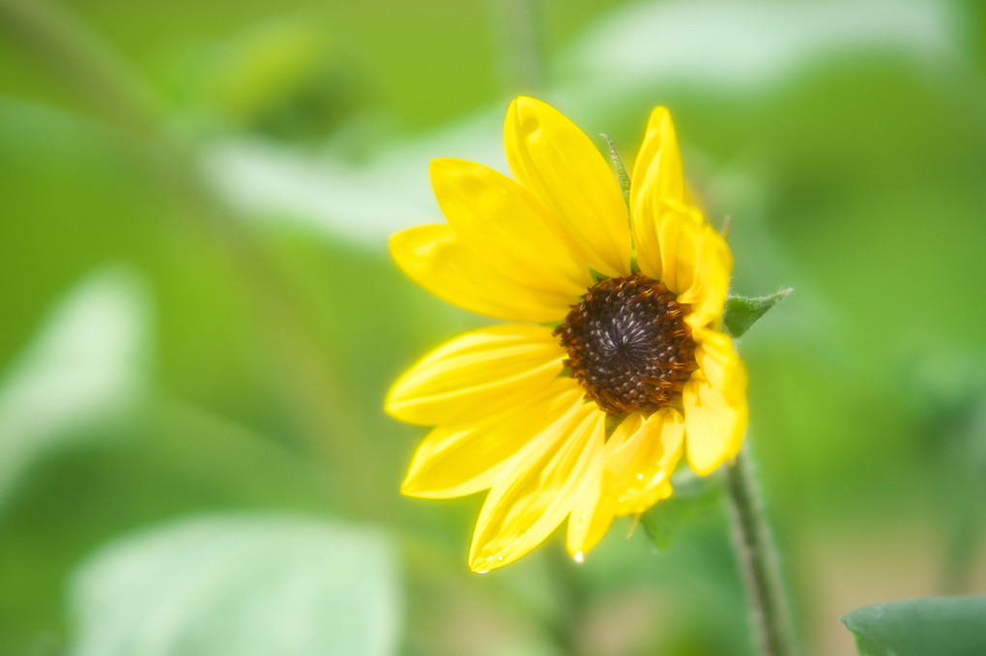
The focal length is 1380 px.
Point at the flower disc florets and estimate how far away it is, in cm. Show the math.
Position in the image: (629, 345)
Edge pixels: (600, 282), (657, 408)
Size in the image = √((657 − 600)² + (408 − 282)²) = 138 px
Physical size ≈ 2.0 cm
Depth = focal length × physical size / size in the image = 1380 × 2.0 / 138 = 20.0 cm
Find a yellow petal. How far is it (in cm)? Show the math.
Position in the image: (472, 276)
Edge pixels: (391, 240), (562, 318)
Size in the image = √((562 − 391)² + (318 − 240)²) = 188 px
Physical size ≈ 2.5 cm
Depth = focal length × physical size / size in the image = 1380 × 2.5 / 188 = 18.4 cm
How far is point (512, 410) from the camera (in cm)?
19.0
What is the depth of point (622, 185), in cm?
17.9
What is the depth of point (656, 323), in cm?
19.7
